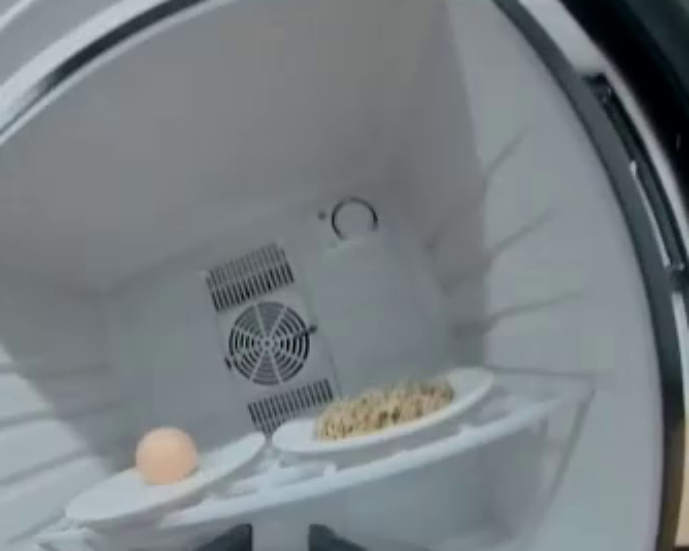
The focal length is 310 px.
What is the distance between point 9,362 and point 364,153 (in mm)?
349

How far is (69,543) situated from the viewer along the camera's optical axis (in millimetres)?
99

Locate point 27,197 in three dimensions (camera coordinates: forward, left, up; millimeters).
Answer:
(153, 205, 71)

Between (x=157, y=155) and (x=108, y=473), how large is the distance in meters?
0.275

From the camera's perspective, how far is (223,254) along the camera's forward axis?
318 millimetres

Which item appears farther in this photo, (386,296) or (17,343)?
(386,296)

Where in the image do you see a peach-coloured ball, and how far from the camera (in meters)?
[168, 455], 0.163 meters

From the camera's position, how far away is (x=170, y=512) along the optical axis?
110 millimetres

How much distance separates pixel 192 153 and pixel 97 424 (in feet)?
0.829

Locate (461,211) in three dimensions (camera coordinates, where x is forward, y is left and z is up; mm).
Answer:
(232, -83, 48)

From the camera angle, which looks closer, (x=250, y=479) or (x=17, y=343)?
(x=250, y=479)

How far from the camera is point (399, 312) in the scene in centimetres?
31.0

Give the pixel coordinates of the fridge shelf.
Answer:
(533, 419)

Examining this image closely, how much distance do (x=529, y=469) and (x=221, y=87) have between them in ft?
1.091

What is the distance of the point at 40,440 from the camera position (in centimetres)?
14.1

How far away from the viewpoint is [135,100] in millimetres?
155

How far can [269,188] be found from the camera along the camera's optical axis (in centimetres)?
30.2

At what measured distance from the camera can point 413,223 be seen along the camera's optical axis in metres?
0.313

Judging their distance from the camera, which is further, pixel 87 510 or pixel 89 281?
pixel 89 281
